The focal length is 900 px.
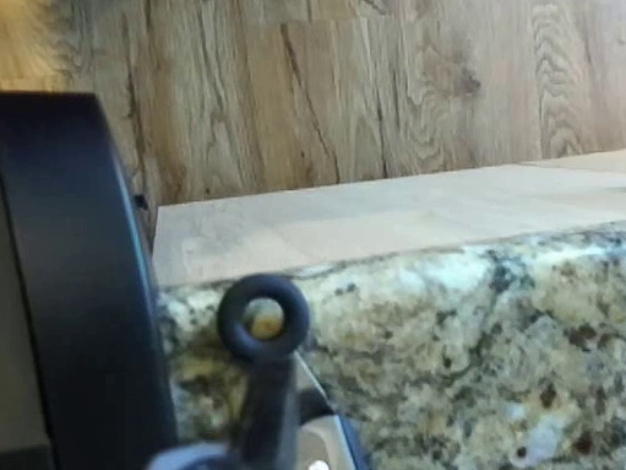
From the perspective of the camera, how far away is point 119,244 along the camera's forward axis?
23.1 cm

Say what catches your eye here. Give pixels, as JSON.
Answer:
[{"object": "ring", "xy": [263, 318]}]

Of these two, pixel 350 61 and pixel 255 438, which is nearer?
pixel 255 438

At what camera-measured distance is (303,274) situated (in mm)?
250

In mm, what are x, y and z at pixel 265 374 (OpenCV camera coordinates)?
(-8, 23, 146)

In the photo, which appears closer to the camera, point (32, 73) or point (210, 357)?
point (210, 357)

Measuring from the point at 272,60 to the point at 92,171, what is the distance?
2.825 ft

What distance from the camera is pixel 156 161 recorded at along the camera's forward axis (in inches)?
41.80

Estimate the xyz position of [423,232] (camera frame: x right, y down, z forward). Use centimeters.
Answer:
(7.4, -0.1, 59.8)

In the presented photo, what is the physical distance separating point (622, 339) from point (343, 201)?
1.946 feet

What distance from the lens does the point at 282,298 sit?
0.236 m

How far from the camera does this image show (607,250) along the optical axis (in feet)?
0.847

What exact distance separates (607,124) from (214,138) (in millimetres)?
534

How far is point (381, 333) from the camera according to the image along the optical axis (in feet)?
0.817

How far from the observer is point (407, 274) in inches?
9.85

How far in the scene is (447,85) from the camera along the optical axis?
1136 millimetres

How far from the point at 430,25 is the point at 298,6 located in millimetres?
168

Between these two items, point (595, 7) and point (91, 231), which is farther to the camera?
point (595, 7)
